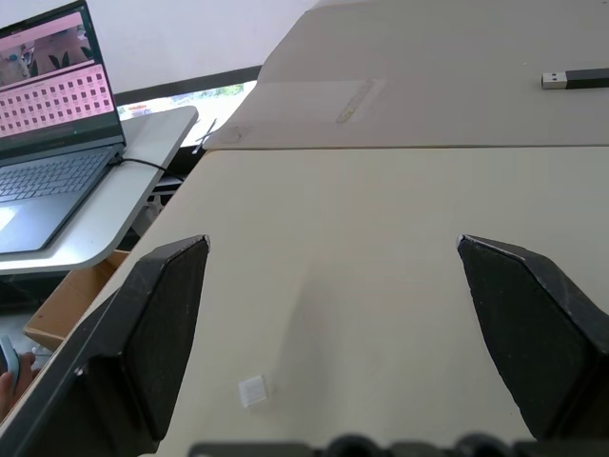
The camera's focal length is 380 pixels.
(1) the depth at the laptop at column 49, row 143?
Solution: around 65.6 cm
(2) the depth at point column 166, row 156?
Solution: around 56.5 cm
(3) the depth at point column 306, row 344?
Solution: around 15.3 cm
